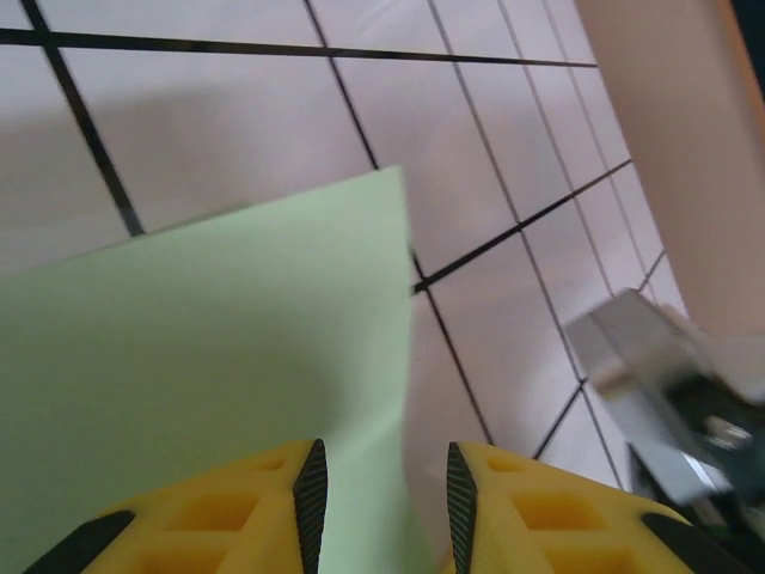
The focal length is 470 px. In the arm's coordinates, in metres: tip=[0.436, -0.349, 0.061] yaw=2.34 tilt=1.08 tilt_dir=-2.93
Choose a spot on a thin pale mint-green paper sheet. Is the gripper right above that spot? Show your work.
Thin pale mint-green paper sheet: pixel (165, 355)
Spot straight below the gripper: (256, 465)
Gap right in the image ≈ -0.029 m
Gap up in the image ≈ 0.025 m
Image right, in the arm's axes = (cos(yaw), sin(yaw)) = (cos(2.34), sin(2.34)) = (-0.696, 0.718)
Image up, in the arm's axes = (-sin(yaw), cos(yaw)) = (-0.718, -0.696)
Move = gap right × image right + gap up × image up = -0.029 × (-0.696, 0.718) + 0.025 × (-0.718, -0.696) = (0.002, -0.038) m
Goal = tip + move = (0.436, -0.349) + (0.002, -0.038) = (0.438, -0.387) m
Distance to move = √(0.002² + (-0.038)²) = 0.038 m
Lined up (within 0.02 m)? 0.038 ≥ 0.02, so no
